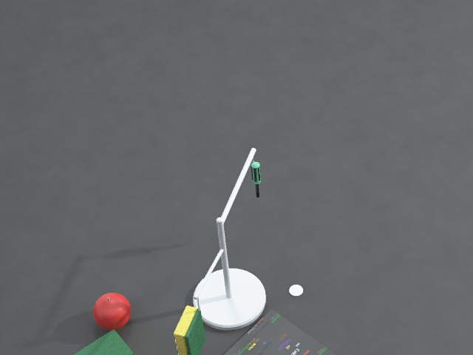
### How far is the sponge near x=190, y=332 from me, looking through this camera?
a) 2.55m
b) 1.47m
b) 1.47m

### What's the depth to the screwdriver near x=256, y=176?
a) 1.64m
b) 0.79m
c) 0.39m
a) 1.64m

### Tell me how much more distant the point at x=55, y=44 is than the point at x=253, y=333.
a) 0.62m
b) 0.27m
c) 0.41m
a) 0.62m

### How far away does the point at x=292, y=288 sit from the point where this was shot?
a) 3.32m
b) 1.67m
b) 1.67m

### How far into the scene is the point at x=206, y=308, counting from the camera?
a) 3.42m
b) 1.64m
b) 1.64m

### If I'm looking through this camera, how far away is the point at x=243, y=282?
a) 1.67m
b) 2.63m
a) 1.67m

